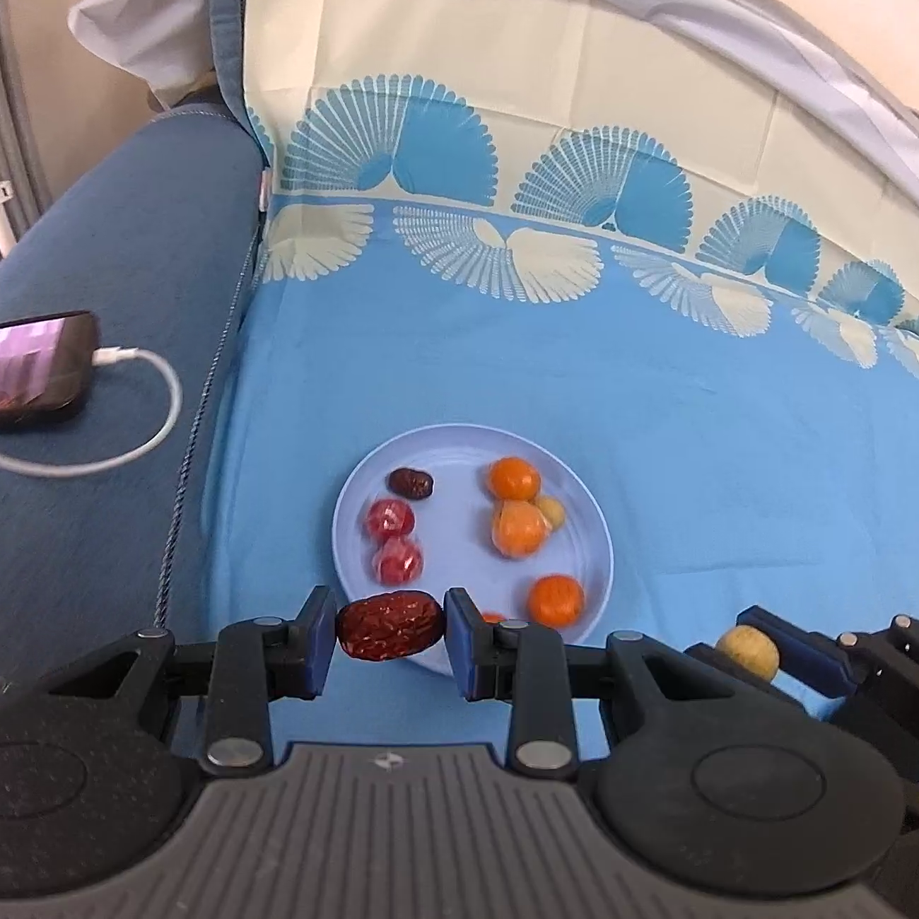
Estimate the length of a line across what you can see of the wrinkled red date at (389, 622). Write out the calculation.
Actual size ~ 1.7 cm
Edge pixels: (383, 594), (398, 657)
Size in the image = sqrt((398 - 383)**2 + (657 - 594)**2) = 65 px
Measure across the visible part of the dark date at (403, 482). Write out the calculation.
Actual size ~ 3.4 cm
Edge pixels: (387, 479), (432, 488)
Size in the image = sqrt((432 - 387)**2 + (488 - 479)**2) = 46 px
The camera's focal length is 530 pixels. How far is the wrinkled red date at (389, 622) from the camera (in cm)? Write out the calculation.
Distance = focal length * actual size / size in the image = 530 * 1.7 / 65 = 13.9 cm
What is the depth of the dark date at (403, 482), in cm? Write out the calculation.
Distance = focal length * actual size / size in the image = 530 * 3.4 / 46 = 39.2 cm
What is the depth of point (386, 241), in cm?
59.7
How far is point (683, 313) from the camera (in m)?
0.585
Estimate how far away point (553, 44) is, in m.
0.454
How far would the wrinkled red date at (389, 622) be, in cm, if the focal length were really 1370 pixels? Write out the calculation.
Distance = focal length * actual size / size in the image = 1370 * 1.7 / 65 = 35.8 cm
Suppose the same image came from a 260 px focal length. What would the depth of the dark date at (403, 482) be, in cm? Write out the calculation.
Distance = focal length * actual size / size in the image = 260 * 3.4 / 46 = 19.2 cm
